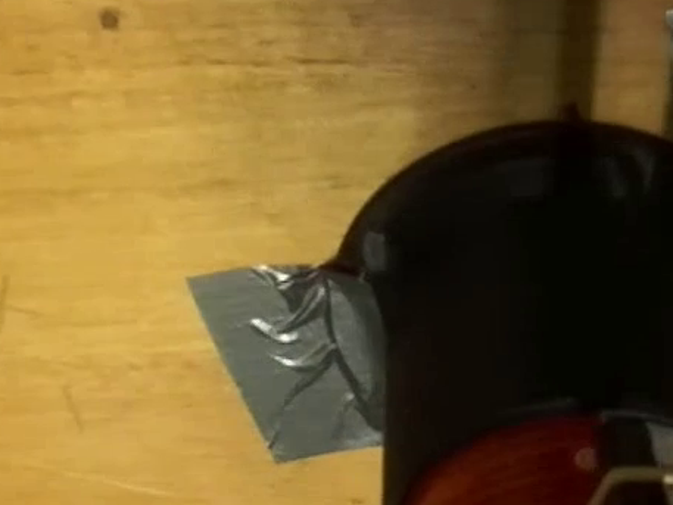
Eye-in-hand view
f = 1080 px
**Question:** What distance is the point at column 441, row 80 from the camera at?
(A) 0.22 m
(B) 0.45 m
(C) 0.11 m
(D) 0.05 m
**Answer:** (A) 0.22 m

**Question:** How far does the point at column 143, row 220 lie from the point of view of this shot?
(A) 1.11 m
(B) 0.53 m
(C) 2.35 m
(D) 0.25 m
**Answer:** (D) 0.25 m

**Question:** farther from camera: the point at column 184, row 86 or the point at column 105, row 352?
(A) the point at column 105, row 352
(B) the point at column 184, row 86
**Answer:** (A) the point at column 105, row 352

